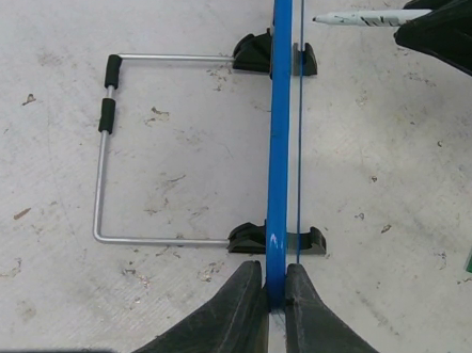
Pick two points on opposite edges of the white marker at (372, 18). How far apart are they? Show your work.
Actual size ~ 7.0 cm
Edges: (313, 18), (415, 18)
Size in the image = 415 - 313 = 102 px
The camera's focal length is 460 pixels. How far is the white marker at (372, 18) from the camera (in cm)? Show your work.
Depth = focal length * actual size / size in the image = 460 * 7.0 / 102 = 31.6 cm
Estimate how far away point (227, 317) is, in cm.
9.5
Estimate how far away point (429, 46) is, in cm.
29.7
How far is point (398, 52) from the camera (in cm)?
44.3
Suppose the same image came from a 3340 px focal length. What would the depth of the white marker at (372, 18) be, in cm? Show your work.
Depth = focal length * actual size / size in the image = 3340 * 7.0 / 102 = 229.2 cm
